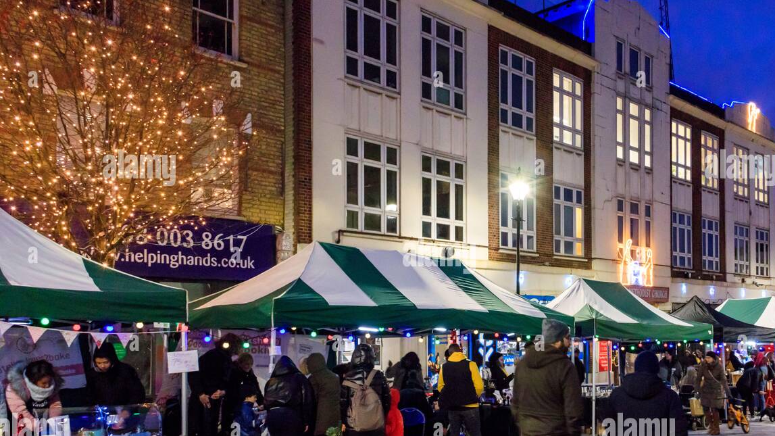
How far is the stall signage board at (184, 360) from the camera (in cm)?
842.2
